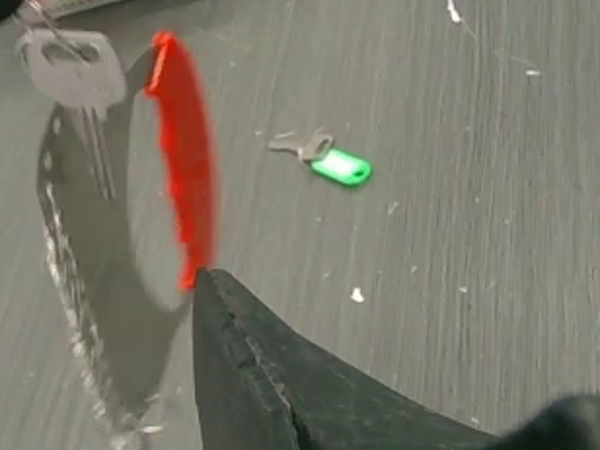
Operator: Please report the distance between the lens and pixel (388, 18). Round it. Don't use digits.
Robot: Sixty-six centimetres.
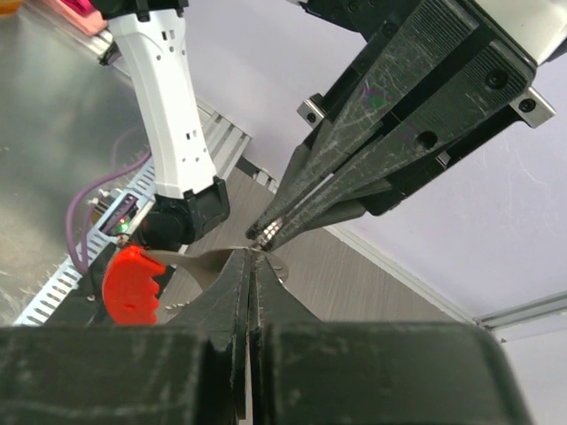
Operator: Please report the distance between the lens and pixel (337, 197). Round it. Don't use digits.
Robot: Sixteen centimetres.
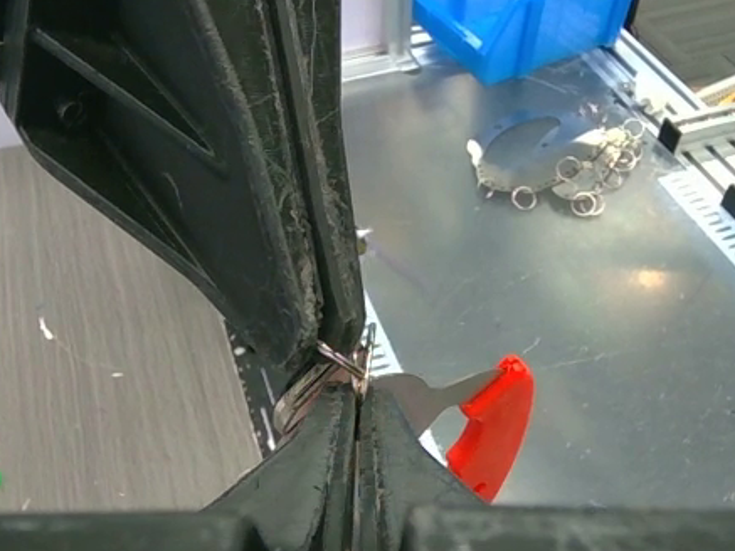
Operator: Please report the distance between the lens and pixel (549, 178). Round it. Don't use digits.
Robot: Seventy-six centimetres.
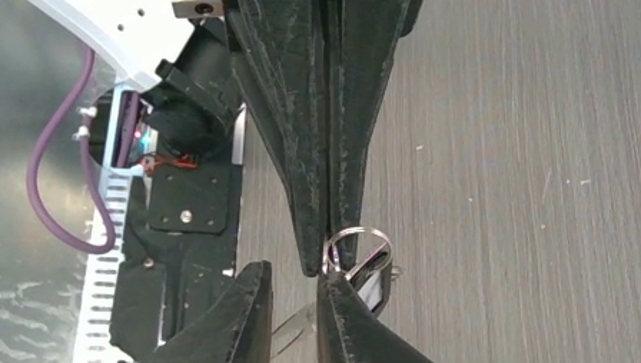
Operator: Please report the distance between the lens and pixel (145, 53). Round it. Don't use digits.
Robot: Forty-three centimetres.
